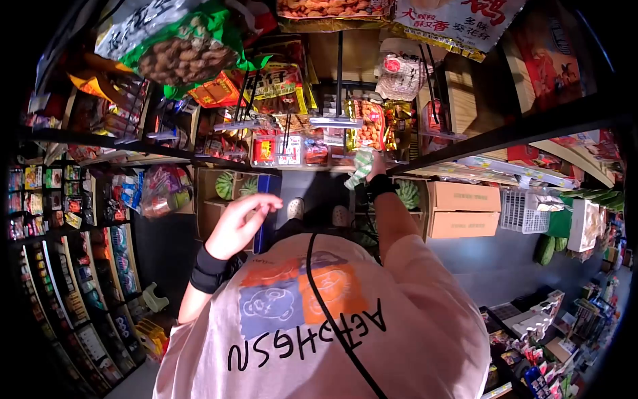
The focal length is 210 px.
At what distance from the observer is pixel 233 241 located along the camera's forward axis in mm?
295

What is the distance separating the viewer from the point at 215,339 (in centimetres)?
18.2

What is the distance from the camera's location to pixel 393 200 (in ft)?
1.537

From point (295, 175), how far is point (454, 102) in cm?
112.2

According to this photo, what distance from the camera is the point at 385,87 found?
526 millimetres

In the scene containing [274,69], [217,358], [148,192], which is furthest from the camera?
[148,192]

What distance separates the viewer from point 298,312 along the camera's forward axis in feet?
0.692

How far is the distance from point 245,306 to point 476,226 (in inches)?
53.52

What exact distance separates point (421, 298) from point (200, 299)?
344 millimetres

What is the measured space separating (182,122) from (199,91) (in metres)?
0.259

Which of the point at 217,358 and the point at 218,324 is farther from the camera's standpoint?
the point at 218,324

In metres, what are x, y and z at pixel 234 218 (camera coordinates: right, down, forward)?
(-0.125, 0.027, 0.293)

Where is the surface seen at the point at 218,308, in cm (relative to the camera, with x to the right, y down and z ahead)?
(-13.4, 14.4, 22.6)

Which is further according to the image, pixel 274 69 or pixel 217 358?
pixel 274 69

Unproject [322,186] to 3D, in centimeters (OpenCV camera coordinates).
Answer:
(2.4, -8.6, 142.3)

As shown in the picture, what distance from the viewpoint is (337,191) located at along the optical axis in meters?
1.396

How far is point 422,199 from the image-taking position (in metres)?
1.189

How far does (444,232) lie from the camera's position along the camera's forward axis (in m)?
1.067

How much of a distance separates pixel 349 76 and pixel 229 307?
758 mm

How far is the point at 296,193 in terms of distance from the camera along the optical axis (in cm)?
142.0

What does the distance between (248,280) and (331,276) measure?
0.121 metres

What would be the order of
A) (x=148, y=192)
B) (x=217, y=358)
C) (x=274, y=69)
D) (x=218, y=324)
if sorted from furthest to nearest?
(x=148, y=192), (x=274, y=69), (x=218, y=324), (x=217, y=358)
